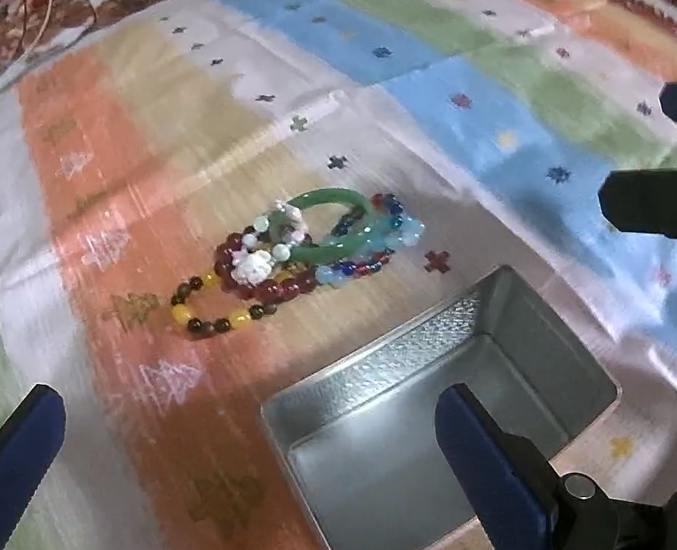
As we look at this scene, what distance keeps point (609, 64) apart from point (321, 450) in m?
0.523

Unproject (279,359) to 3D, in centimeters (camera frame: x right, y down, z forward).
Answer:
(-3.5, 5.1, 27.1)

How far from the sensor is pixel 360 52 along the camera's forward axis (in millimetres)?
448

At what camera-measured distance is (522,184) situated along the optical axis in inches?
13.15

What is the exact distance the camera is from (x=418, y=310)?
0.287 m

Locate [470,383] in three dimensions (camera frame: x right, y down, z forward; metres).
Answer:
(0.076, 0.061, 0.248)

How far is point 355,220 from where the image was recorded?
323 mm

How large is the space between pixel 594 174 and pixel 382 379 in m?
0.260

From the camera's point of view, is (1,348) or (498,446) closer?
(498,446)

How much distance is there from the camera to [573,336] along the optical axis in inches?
7.52

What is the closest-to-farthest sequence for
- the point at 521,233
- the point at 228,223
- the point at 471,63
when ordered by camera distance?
the point at 521,233 → the point at 228,223 → the point at 471,63

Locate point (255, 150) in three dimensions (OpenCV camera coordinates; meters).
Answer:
(-0.067, -0.104, 0.367)

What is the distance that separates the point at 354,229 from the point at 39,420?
257 millimetres

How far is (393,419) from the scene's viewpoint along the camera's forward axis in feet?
0.792

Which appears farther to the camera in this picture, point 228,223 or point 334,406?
point 228,223

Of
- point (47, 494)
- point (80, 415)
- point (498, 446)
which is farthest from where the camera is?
point (80, 415)

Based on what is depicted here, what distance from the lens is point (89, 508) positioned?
0.207 metres

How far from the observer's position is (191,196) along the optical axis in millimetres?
347

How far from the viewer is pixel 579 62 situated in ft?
1.430

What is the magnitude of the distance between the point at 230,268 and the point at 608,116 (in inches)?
15.35

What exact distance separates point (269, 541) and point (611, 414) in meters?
0.201

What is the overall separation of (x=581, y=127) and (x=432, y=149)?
16.0cm

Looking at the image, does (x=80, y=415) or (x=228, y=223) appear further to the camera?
(x=228, y=223)
